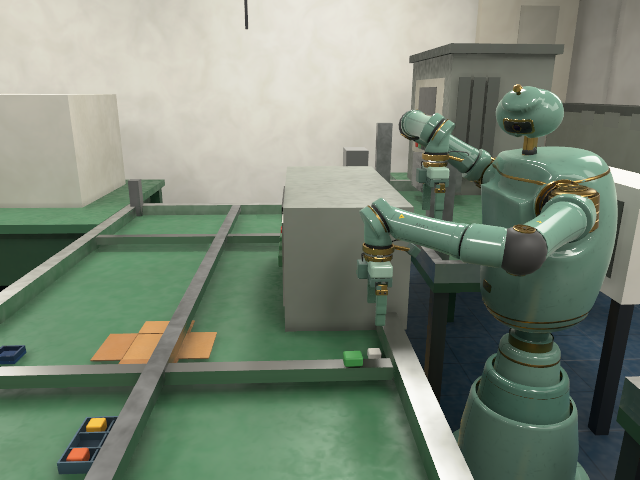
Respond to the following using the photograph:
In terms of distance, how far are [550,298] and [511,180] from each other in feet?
1.062

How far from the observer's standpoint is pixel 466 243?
0.923m

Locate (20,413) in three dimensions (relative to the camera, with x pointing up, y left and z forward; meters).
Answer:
(-0.336, 0.580, 0.964)

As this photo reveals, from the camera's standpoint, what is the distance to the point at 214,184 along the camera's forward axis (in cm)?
558.1

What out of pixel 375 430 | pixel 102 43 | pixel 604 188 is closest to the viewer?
pixel 375 430

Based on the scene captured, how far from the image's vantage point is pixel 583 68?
5424mm

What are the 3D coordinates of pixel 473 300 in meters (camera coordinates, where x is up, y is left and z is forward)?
(-0.440, -1.117, 3.625)

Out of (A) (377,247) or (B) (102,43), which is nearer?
(A) (377,247)

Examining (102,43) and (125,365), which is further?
(102,43)

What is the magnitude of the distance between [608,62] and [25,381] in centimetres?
619.2

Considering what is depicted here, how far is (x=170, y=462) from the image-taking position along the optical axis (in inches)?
33.03

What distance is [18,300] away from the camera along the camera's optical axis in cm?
141.8

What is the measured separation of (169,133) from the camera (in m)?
5.399

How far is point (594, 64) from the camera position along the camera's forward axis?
213.28 inches

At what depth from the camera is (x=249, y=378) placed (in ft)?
3.379

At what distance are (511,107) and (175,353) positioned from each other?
0.999 m

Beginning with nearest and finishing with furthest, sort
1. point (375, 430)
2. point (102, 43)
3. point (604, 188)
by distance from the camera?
point (375, 430), point (604, 188), point (102, 43)

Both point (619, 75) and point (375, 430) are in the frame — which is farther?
point (619, 75)

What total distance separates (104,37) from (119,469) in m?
5.323

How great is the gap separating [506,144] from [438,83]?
66.6 cm

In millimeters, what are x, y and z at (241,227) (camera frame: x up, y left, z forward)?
(58, 361, 2291)

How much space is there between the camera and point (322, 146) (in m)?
5.522

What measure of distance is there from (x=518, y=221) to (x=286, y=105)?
14.528ft
